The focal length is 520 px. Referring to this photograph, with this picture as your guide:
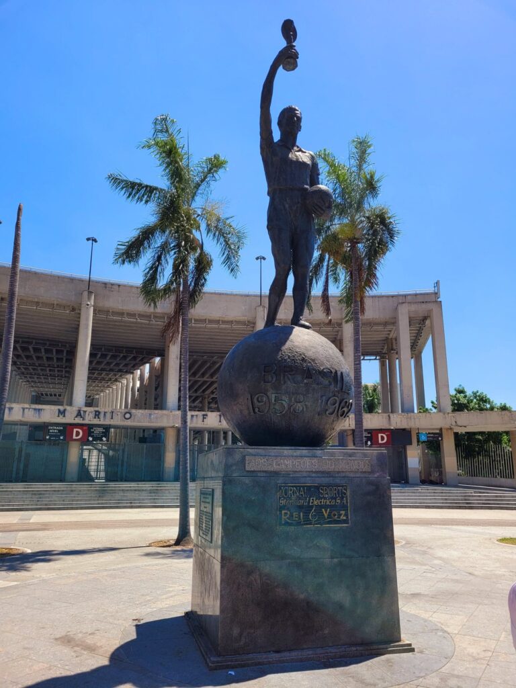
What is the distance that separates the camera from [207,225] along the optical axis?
1516 centimetres

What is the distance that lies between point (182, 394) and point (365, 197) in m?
8.44

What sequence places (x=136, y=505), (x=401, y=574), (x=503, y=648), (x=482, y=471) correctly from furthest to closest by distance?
(x=482, y=471)
(x=136, y=505)
(x=401, y=574)
(x=503, y=648)

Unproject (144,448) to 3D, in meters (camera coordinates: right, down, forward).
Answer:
(-6.36, 5.83, 28.94)

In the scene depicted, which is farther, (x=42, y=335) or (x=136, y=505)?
(x=42, y=335)

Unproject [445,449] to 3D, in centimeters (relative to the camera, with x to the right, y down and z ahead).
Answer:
(1075, 602, 2966)

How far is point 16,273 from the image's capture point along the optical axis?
1463 centimetres

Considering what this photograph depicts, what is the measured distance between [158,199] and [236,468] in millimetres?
11371

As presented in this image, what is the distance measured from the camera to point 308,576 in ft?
15.1

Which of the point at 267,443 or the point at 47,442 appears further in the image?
the point at 47,442

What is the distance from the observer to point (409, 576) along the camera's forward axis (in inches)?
346

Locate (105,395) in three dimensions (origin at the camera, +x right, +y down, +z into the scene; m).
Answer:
(-18.64, 6.27, 63.19)

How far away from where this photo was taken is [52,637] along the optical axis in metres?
5.01

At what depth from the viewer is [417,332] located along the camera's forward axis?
3519cm

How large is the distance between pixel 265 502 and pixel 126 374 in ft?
151

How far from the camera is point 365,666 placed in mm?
4258

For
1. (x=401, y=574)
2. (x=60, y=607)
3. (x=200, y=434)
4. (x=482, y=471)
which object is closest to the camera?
(x=60, y=607)

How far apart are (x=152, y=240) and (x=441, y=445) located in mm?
22610

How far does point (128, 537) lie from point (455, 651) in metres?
11.5

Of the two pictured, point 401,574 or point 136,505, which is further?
point 136,505

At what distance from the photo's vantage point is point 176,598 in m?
7.00

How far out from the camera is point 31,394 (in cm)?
6344

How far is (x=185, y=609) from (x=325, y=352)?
359 centimetres
